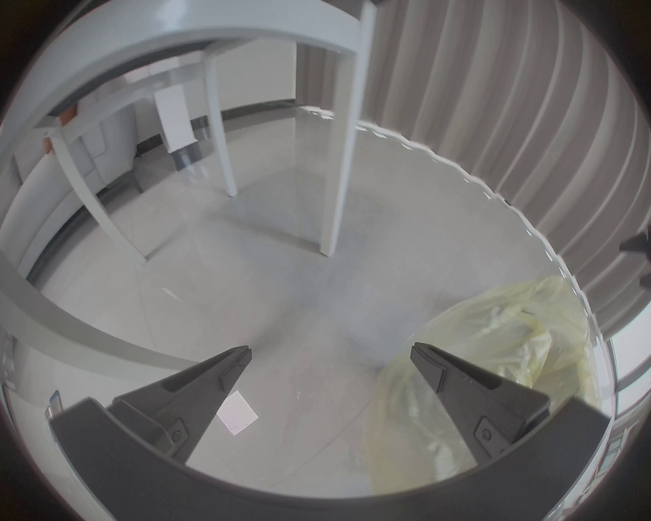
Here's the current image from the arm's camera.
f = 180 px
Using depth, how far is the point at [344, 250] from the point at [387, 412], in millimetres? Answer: 342 mm.
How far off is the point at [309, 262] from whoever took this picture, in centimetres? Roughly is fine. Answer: 39 cm.
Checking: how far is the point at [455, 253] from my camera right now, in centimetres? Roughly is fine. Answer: 45 cm.
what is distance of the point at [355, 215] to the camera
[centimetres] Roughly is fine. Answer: 49 cm.
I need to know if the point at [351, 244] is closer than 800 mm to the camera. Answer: Yes.
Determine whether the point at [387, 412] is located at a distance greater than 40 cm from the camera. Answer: No.
